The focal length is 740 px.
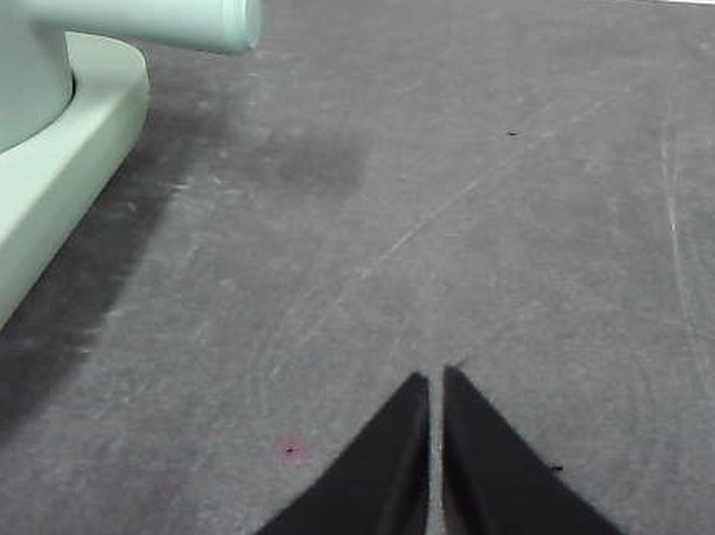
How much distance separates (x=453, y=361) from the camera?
29.0 cm

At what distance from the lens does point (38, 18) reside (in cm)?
28.4

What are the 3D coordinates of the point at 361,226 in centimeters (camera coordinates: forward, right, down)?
(35.9, 0.2, -2.0)

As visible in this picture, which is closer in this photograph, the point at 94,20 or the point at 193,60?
the point at 94,20

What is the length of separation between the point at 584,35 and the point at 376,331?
1.297 ft

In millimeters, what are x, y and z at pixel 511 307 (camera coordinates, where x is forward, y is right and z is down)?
(316, 66, 17)

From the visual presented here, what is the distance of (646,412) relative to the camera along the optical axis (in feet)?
0.890

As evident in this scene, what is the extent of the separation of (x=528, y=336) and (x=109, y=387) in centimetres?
15.9

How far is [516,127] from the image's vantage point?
0.448 meters

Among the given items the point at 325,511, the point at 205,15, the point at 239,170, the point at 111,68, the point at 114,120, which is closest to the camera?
the point at 325,511

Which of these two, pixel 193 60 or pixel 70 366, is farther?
pixel 193 60

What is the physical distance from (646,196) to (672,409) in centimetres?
15.3

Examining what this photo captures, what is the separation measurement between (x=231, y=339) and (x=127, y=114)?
0.122 m

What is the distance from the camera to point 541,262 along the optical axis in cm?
34.0

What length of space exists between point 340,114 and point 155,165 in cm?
11.6

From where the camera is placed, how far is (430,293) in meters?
0.322

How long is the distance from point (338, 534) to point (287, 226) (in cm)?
28.5

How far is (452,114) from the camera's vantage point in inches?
18.07

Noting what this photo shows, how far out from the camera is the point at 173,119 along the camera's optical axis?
0.438 m

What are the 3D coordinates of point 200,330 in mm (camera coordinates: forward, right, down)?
(301, -61, 24)

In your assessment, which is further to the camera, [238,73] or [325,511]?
[238,73]

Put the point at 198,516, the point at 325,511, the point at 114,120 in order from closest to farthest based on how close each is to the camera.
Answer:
the point at 325,511
the point at 198,516
the point at 114,120

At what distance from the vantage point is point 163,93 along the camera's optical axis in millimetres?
466
